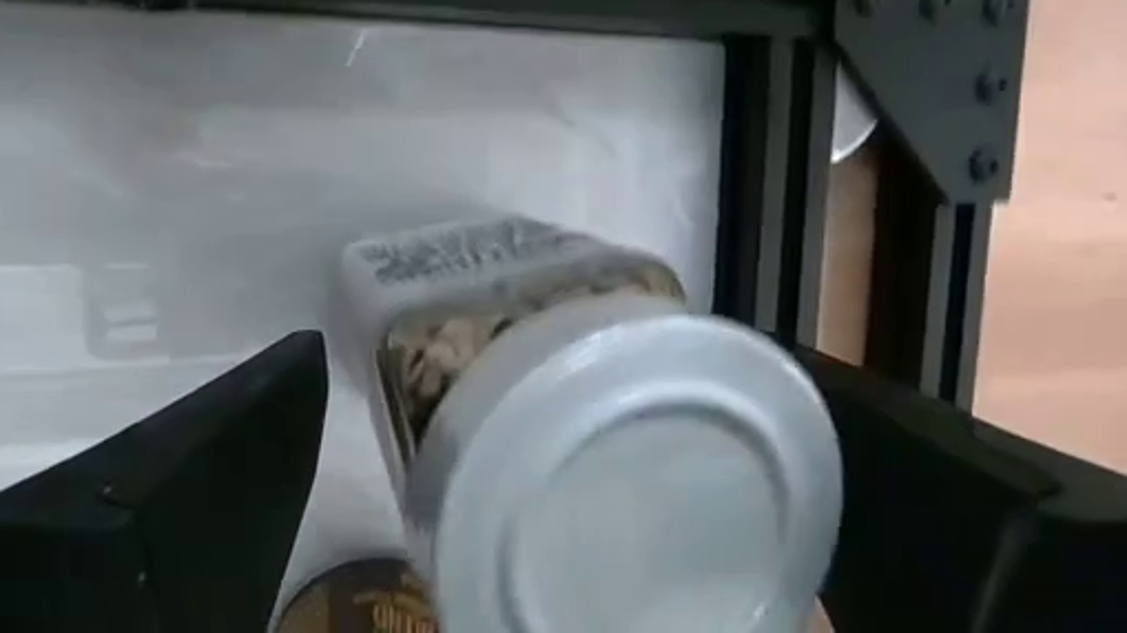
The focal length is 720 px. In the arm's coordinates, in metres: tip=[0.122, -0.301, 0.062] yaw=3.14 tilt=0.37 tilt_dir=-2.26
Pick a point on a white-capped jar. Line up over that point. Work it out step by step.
White-capped jar: at (574, 408)
Going straight down, the gripper lands at: (536, 358)
Offset right in the image ≈ -0.004 m
Offset up in the image ≈ 0.000 m
Image right, in the arm's axes = (cos(yaw), sin(yaw)) = (cos(3.14), sin(3.14)) = (-1.000, 0.002)
Image up, in the arm's axes = (-sin(yaw), cos(yaw)) = (-0.002, -1.000)
Move = offset right × image right + offset up × image up = -0.004 × (-1.000, 0.002) + 0.000 × (-0.002, -1.000) = (0.004, 0.000) m
Target = tip + move = (0.122, -0.301) + (0.004, 0.000) = (0.126, -0.301) m
Length of the move = √(0.004² + 0.000²) = 0.004 m
Lined up to begin with (within 0.02 m)? 0.004 < 0.02, so yes
